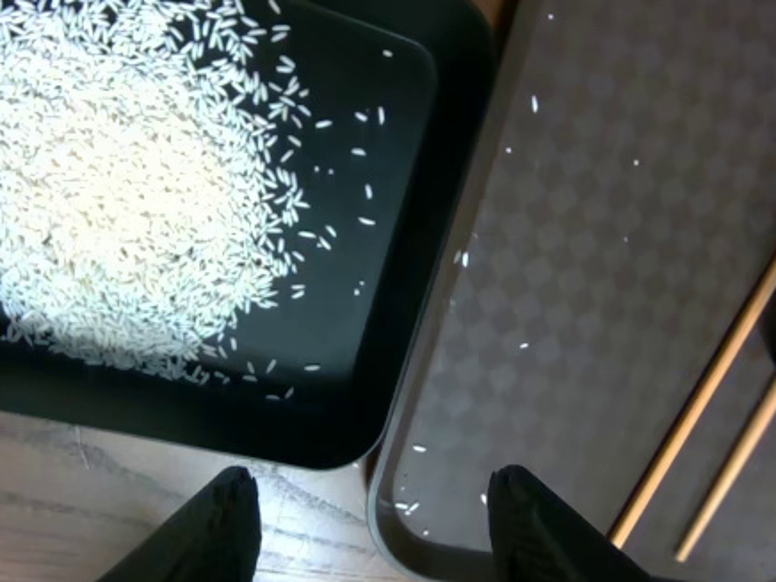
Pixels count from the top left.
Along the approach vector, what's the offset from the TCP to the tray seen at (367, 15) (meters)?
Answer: 0.184
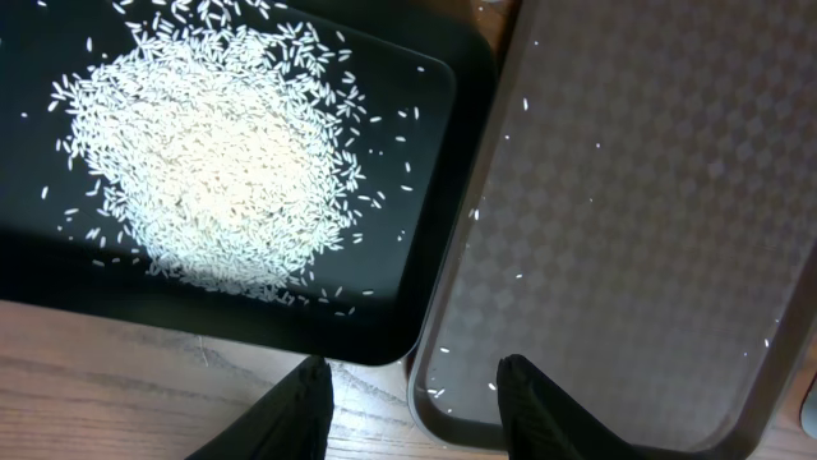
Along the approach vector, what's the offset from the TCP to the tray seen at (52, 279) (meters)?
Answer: 0.113
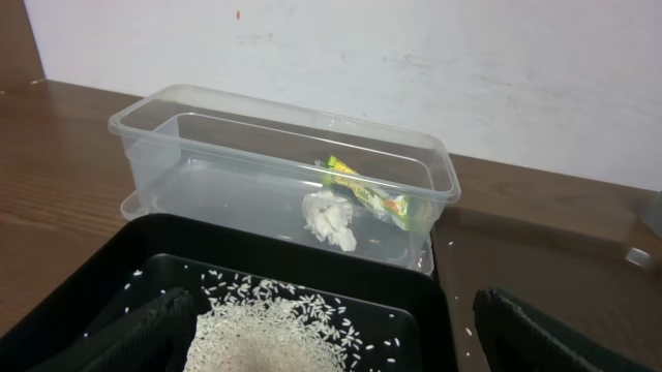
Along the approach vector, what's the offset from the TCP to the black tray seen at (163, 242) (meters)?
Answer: 0.177
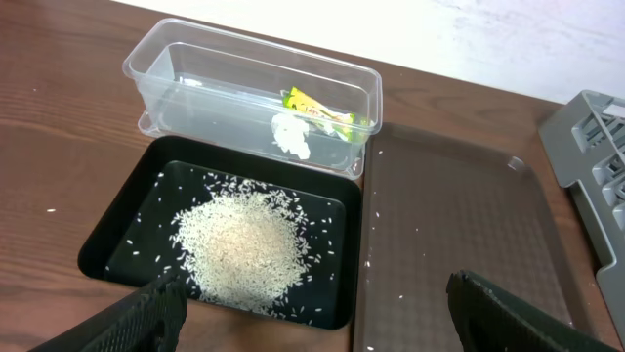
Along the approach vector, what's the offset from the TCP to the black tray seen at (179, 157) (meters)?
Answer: 0.315
